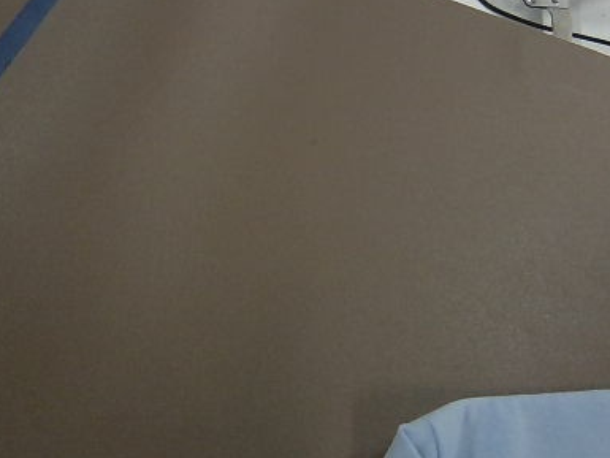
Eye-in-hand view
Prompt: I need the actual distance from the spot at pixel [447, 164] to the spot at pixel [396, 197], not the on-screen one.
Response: 3.1 cm

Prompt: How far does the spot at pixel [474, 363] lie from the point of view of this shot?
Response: 24.7 cm

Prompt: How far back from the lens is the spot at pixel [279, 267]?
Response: 25.0 cm

